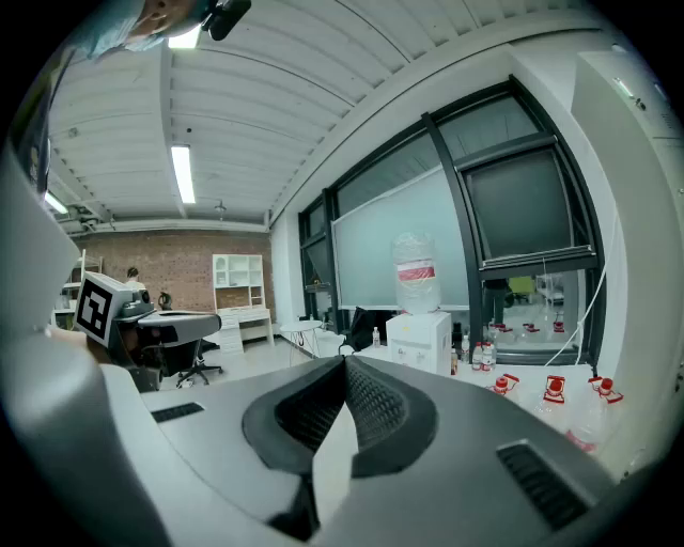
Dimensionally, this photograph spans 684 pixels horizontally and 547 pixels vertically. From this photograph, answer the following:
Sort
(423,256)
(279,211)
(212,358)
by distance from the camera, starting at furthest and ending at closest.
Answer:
(279,211), (212,358), (423,256)

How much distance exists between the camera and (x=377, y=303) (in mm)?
1918

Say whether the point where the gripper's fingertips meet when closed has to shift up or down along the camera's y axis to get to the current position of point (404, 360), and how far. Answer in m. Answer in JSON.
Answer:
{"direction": "down", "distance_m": 0.475}

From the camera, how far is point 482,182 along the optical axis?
97.1 cm

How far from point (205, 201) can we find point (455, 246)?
13.524 ft

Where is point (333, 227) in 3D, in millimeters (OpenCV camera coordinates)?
(-199, -772, 2492)

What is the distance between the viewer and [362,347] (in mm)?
1715

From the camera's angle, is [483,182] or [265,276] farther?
[265,276]

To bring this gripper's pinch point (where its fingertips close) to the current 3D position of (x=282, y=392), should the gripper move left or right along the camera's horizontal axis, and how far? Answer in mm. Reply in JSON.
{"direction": "left", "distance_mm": 21}

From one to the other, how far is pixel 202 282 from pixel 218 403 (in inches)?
163.66

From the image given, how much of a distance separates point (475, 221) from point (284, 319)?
3.580m

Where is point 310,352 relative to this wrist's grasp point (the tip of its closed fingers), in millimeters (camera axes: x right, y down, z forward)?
(-578, 1193, 2336)

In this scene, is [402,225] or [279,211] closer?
[402,225]

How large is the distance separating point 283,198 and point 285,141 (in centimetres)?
130.4

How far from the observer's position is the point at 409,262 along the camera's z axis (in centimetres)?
86.7

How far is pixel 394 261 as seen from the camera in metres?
0.949

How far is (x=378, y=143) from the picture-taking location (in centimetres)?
164.3

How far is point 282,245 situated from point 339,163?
2006 mm

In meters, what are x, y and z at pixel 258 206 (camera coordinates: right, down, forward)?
(-2.015, -1.571, 3.243)

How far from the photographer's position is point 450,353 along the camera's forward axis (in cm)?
88.3

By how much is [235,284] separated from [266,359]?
1.767 metres

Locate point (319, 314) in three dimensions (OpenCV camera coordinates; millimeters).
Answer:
(-547, 782, 3135)

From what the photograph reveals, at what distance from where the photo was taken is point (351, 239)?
7.315ft

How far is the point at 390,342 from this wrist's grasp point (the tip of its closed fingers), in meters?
0.963

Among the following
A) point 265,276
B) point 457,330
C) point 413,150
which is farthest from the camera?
point 265,276

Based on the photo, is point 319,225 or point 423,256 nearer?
point 423,256

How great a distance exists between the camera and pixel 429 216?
138.1 centimetres
